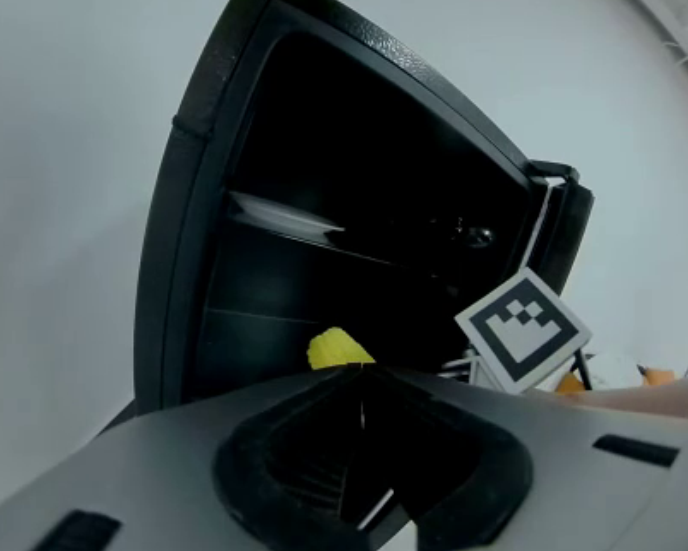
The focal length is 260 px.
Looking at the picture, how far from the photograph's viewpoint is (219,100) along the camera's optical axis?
111 millimetres

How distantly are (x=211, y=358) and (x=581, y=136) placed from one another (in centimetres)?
142.3

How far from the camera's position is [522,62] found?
0.574 metres

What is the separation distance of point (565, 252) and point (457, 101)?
0.225m

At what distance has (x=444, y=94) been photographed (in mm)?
162

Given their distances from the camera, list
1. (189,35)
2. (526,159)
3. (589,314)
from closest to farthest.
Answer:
1. (526,159)
2. (189,35)
3. (589,314)

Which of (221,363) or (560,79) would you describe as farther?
(560,79)

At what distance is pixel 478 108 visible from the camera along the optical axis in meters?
0.180

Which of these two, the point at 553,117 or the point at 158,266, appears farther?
the point at 553,117

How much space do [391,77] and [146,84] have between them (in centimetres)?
55.0

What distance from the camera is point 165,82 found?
396 millimetres

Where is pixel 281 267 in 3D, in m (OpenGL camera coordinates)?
(-0.116, 0.013, -0.476)

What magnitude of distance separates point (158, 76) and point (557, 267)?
0.774 metres

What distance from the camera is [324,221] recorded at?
376 millimetres

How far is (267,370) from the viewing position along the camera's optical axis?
0.555 m

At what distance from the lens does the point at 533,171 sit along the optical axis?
24.8cm

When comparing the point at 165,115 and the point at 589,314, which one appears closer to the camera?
the point at 165,115

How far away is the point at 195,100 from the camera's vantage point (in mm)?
107

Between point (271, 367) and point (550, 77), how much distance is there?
4.211 feet

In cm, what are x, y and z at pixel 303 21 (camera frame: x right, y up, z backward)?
(-2.7, 14.8, -10.9)

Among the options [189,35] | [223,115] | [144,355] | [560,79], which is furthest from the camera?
[560,79]

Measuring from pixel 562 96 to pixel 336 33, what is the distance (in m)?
1.100

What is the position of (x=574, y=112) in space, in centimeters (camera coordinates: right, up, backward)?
(90.8, 61.3, -66.5)
